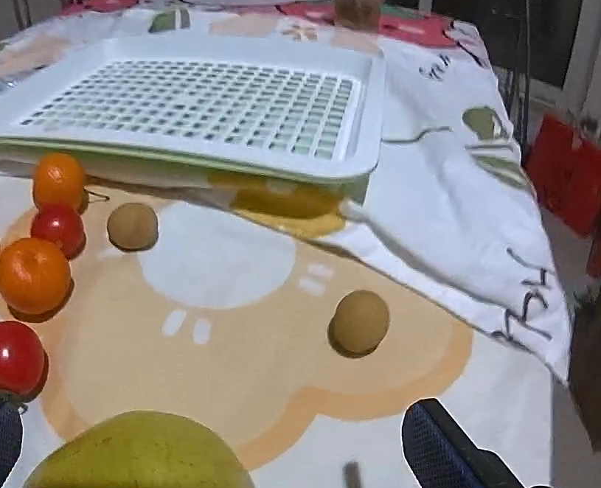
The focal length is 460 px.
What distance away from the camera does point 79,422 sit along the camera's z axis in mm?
156

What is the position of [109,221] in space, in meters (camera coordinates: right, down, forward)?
(-0.103, -0.013, 0.230)

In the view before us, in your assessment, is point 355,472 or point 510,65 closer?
point 355,472

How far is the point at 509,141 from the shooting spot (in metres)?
0.375

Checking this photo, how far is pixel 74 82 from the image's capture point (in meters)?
0.396

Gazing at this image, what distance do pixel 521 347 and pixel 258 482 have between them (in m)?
0.145

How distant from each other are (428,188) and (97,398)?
242mm

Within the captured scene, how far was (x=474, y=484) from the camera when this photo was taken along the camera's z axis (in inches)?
3.00

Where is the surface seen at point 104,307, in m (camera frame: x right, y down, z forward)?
(-0.094, 0.031, 0.203)

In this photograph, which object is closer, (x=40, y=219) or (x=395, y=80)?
(x=40, y=219)

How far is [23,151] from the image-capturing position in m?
0.271

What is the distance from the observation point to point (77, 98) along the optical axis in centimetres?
36.5

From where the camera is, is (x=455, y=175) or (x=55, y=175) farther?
(x=455, y=175)

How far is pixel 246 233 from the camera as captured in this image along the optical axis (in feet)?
0.836

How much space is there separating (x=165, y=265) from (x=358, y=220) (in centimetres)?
10.7

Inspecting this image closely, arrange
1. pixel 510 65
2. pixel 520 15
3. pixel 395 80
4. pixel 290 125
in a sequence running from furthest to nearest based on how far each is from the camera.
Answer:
pixel 510 65 → pixel 520 15 → pixel 395 80 → pixel 290 125

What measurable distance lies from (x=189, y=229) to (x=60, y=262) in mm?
79

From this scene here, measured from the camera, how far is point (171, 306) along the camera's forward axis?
21.0cm

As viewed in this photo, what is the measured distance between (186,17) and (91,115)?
312 millimetres

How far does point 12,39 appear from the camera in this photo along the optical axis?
59.2cm

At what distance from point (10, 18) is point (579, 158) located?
182.1 centimetres

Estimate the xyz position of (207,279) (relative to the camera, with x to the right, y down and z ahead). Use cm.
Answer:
(-4.7, 1.8, 22.5)

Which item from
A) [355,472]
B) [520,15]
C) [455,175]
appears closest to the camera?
[355,472]
